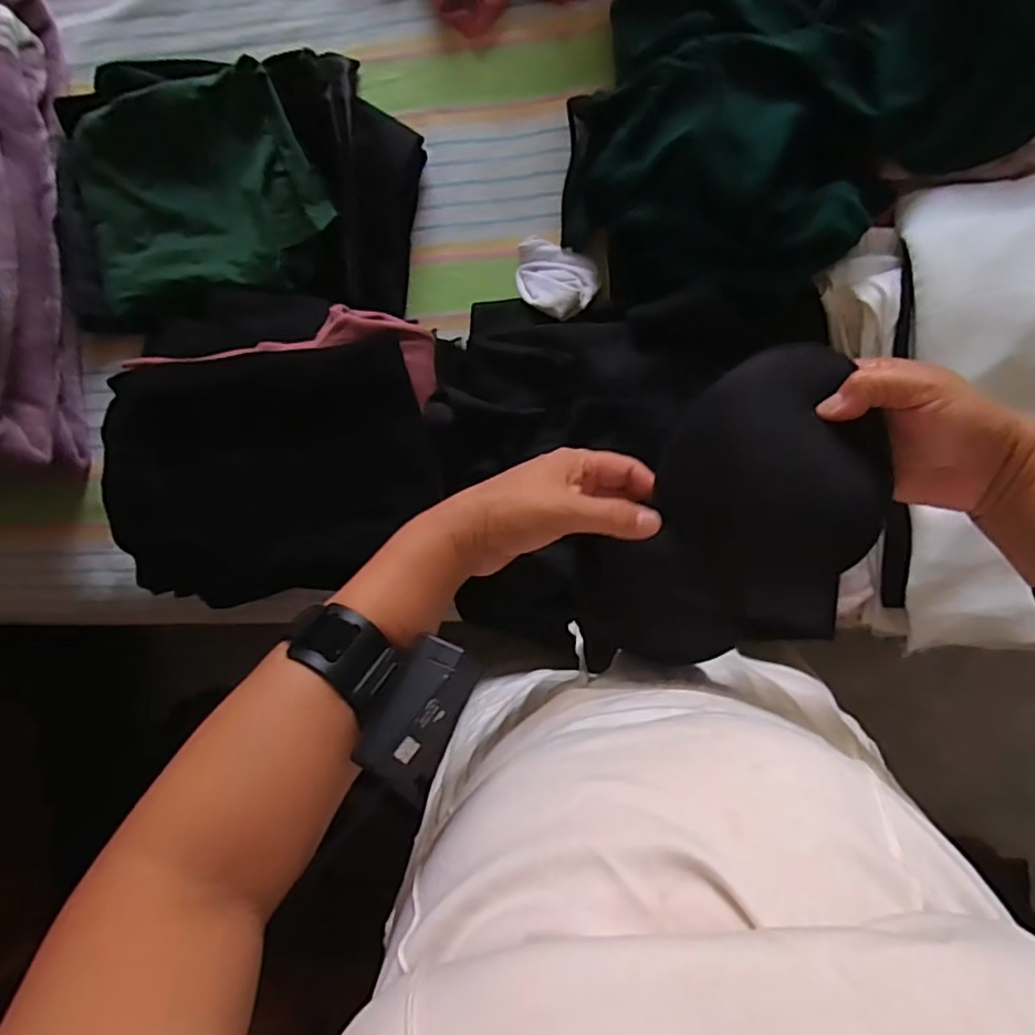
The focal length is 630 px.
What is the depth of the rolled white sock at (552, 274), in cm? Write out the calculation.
Edges: (518, 253), (600, 289)
Real size ≈ 8.6 cm
Size in pixels = √((600 - 518)² + (289 - 253)²) = 90 px
Distance = focal length × real size / size in pixels = 630 × 8.6 / 90 = 60.2 cm
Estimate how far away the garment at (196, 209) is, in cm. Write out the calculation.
Edges: (59, 209), (335, 209)
Real size ≈ 27.1 cm
Size in pixels = 335 - 59 = 276 px
Distance = focal length × real size / size in pixels = 630 × 27.1 / 276 = 61.9 cm
